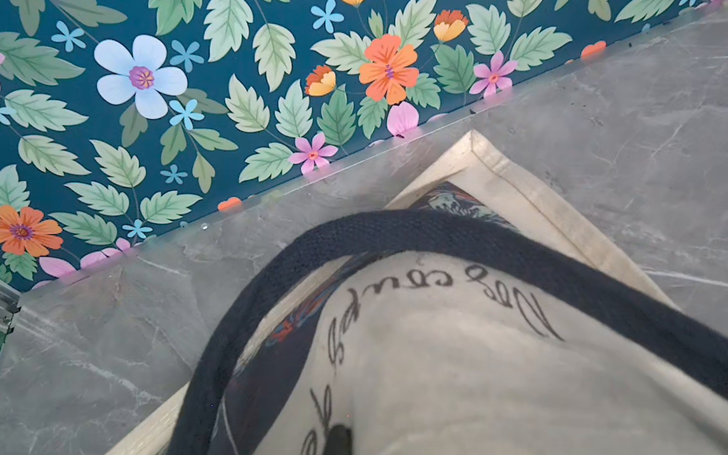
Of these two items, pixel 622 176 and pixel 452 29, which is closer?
pixel 622 176

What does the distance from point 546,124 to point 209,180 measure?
0.413 meters

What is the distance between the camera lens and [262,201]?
55.9 cm

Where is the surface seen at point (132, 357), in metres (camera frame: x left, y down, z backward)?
(0.251, 0.131, -0.478)

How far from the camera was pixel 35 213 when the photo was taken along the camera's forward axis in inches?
21.03

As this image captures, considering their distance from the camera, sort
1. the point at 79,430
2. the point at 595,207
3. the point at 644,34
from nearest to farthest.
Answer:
1. the point at 595,207
2. the point at 79,430
3. the point at 644,34

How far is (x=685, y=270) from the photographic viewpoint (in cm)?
35.5

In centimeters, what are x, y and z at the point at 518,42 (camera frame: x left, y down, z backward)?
(-18.3, -20.7, -50.4)

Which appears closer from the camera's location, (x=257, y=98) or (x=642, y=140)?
(x=642, y=140)

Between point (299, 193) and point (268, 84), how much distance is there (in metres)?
0.132

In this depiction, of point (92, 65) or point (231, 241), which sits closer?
point (92, 65)

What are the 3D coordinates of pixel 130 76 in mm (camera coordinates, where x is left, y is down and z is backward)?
(245, -149, -445)

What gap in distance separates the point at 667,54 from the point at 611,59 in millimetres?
57

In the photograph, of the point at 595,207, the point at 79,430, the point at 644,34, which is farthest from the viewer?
the point at 644,34

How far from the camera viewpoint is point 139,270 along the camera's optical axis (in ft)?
1.820

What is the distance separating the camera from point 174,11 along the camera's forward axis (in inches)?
16.21

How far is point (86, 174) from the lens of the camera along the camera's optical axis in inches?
20.22

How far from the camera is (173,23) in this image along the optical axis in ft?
1.373

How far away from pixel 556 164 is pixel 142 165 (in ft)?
1.548

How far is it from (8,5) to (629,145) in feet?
1.971

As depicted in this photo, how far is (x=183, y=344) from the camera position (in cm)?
46.8

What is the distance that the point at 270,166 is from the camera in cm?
55.8

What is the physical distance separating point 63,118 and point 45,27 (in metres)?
0.094
